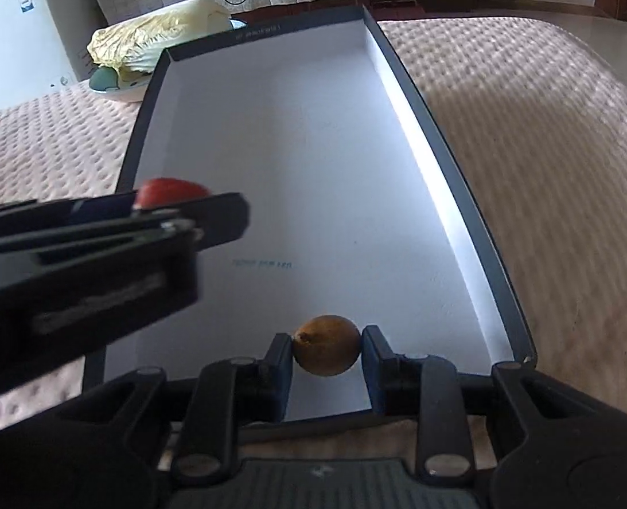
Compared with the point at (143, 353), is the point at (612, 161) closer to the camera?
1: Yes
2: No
2
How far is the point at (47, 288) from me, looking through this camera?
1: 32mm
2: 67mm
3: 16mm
2
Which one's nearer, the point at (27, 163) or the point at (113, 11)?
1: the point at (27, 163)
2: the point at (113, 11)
1
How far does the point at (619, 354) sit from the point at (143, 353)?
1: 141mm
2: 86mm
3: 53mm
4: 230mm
4
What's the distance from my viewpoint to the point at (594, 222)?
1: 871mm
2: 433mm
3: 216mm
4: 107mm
3
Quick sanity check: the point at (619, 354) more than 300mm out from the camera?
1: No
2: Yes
1
